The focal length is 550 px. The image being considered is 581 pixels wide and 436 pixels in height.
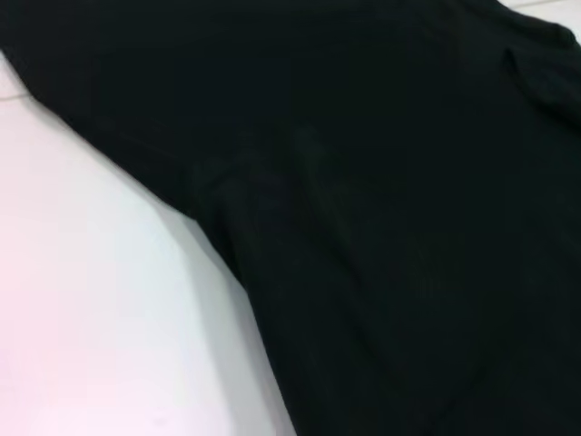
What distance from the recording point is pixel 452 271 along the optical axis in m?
0.30

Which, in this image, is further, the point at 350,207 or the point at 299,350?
the point at 350,207

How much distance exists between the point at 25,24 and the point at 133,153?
18.8cm

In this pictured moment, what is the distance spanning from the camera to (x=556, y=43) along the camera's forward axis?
546 millimetres

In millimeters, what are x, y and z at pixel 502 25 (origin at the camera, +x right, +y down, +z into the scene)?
(219, -197, 563)

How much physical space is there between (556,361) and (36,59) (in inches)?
15.19

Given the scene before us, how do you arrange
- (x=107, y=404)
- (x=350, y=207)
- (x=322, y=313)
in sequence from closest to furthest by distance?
(x=107, y=404), (x=322, y=313), (x=350, y=207)

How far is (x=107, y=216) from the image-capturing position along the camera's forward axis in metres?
0.30

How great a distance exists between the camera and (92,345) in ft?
0.79

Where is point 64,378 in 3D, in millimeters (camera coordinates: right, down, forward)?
(-90, 65, 229)

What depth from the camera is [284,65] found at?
449mm

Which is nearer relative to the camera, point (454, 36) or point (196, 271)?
point (196, 271)

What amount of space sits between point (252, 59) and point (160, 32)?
82 mm

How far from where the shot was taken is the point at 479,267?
30.5 centimetres

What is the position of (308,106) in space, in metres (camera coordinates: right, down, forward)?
(0.017, -0.084, 0.405)

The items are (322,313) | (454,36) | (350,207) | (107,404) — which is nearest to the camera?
(107,404)

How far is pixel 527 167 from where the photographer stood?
386 mm

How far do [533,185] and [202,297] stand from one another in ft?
0.78

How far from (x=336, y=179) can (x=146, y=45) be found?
0.668 feet

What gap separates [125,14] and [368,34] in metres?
0.22

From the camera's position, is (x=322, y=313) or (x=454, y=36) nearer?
(x=322, y=313)

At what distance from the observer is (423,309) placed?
276 millimetres

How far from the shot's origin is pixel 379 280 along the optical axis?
28.7 cm
